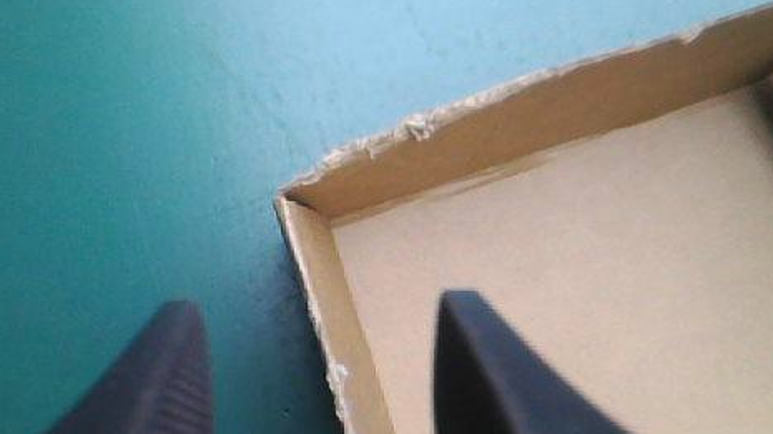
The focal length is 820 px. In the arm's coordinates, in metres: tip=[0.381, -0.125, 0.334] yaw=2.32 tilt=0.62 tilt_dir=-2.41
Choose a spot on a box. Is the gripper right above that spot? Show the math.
Box: at (640, 198)
Where the gripper would land: (310, 356)
Error right in the image ≈ 0.148 m
Error up in the image ≈ 0.066 m
Image right, in the arm's axes = (cos(yaw), sin(yaw)) = (cos(2.32), sin(2.32)) = (-0.681, 0.732)
Image up, in the arm's axes = (-sin(yaw), cos(yaw)) = (-0.732, -0.681)
Move = error right · image right + error up · image up = 0.148 · (-0.681, 0.732) + 0.066 · (-0.732, -0.681) = (-0.149, 0.063) m
Target = tip + move = (0.381, -0.125) + (-0.149, 0.063) = (0.232, -0.062) m
Distance to move = √((-0.149)² + 0.063²) = 0.162 m
Lined up (within 0.02 m)? 0.162 ≥ 0.02, so no
